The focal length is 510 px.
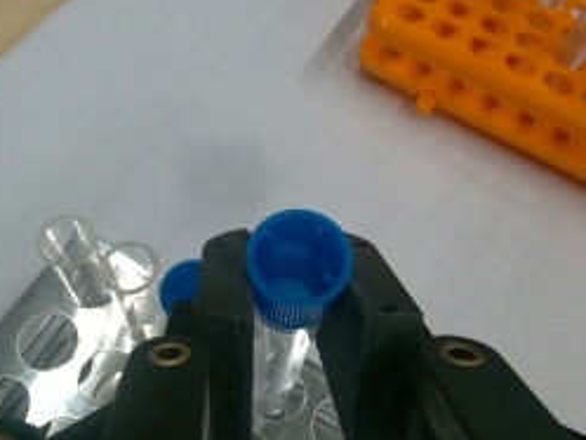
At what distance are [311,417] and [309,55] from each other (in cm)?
25.0

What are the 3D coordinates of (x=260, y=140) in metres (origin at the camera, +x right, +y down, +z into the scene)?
(-0.020, -0.047, 0.300)

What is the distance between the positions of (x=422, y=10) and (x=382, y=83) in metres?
0.050

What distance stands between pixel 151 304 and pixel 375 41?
0.234 metres

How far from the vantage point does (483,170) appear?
32.0cm

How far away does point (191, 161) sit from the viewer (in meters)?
0.284

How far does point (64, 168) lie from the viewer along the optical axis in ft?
0.871

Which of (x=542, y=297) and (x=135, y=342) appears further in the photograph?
(x=542, y=297)

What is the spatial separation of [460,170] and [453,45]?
71mm

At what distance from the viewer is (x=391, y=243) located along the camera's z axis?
282 millimetres

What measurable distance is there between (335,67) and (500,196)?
129 millimetres

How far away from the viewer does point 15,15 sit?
33.9 cm

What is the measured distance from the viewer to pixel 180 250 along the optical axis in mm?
255

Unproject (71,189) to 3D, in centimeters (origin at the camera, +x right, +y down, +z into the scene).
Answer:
(-11.8, -1.6, 26.0)

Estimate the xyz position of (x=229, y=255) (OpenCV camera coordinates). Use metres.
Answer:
(-0.012, 0.007, 0.096)

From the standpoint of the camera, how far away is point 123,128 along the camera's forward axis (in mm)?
285

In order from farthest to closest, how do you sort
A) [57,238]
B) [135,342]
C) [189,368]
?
[135,342], [57,238], [189,368]

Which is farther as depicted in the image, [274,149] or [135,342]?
[274,149]

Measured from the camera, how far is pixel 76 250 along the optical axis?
5.21 inches

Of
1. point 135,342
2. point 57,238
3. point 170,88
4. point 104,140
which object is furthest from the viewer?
point 170,88

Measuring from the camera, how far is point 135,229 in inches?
10.08

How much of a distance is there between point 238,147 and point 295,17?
4.70 inches

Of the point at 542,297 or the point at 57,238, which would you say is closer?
the point at 57,238
